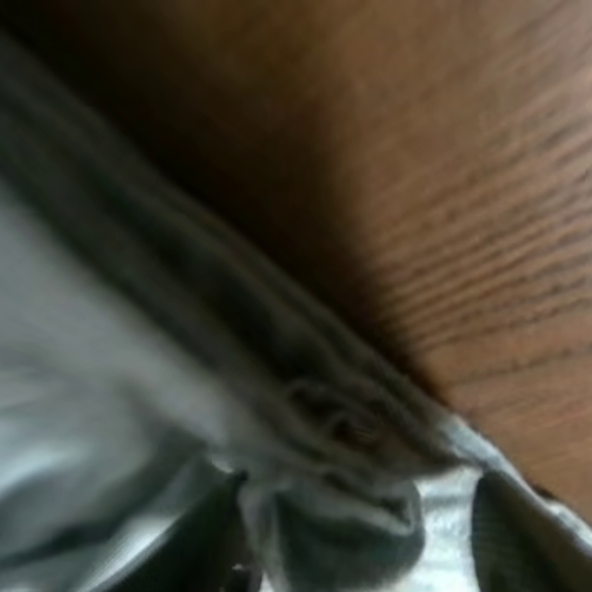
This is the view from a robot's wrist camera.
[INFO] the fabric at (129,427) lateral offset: 4.0 cm to the left
